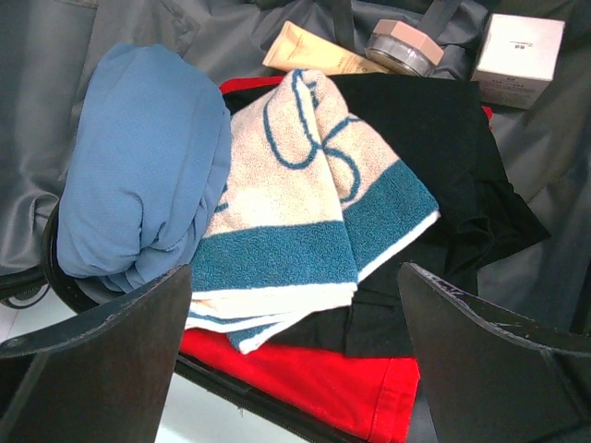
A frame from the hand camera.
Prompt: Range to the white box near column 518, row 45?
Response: 29.9 cm

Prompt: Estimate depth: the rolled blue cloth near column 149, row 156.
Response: 24.1 cm

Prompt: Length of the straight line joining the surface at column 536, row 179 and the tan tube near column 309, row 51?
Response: 23.9 cm

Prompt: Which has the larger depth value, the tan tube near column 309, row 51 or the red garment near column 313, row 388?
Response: The tan tube

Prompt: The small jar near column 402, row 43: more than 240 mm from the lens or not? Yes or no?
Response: Yes

